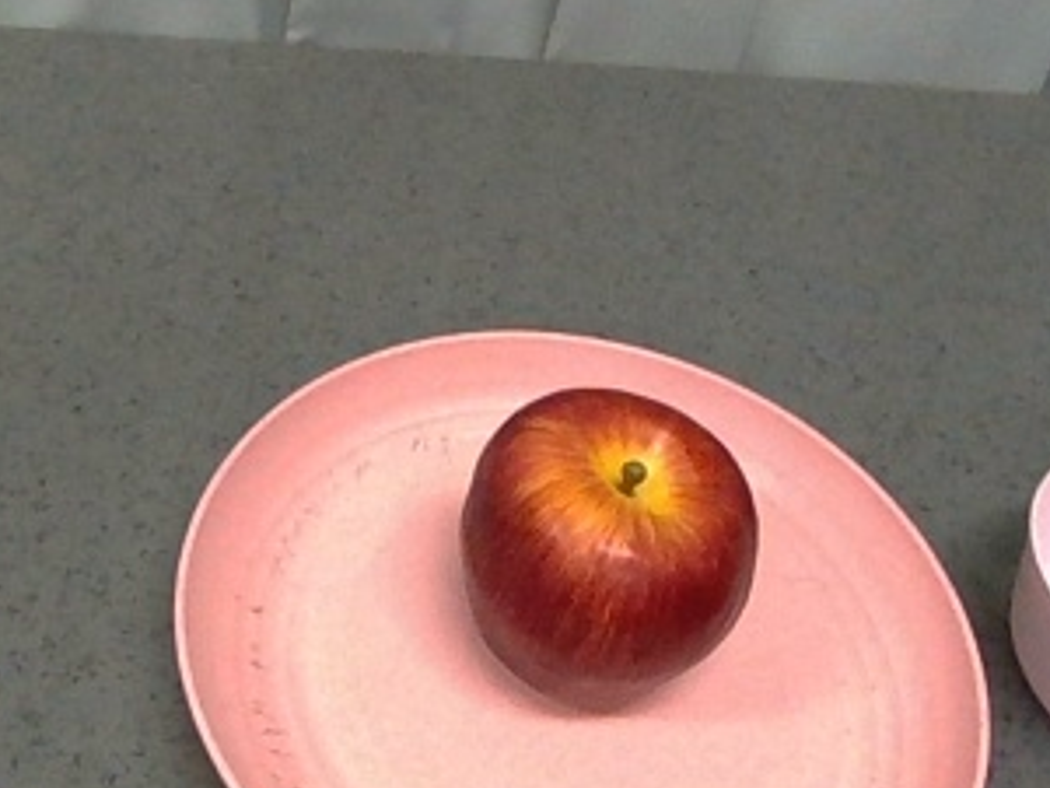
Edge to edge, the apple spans 8 cm.
